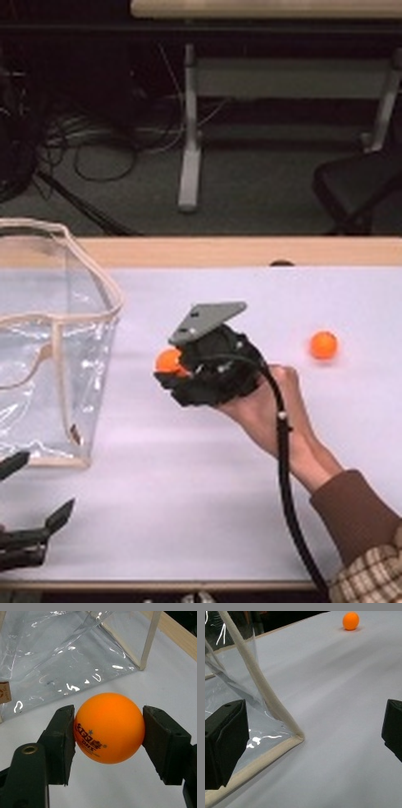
what's the real distance the orange ball at 109,728 to the surface at 163,635
Use metres. No need to be exact. Digits only.
0.38
Check: the orange ball at 109,728 nearer than 0.1 meters to camera? Write 1 for yes and 0 for no.
1
Quick one: depth of the surface at 163,635 (metres)? No need to be exact. Digits only.
0.38
depth check: the surface at 161,731 vs the surface at 126,796, which is farther
surface at 126,796
Okay, how far behind the surface at 44,710 does the surface at 49,665 sit (metres)? No need to be exact. Digits only.
0.05
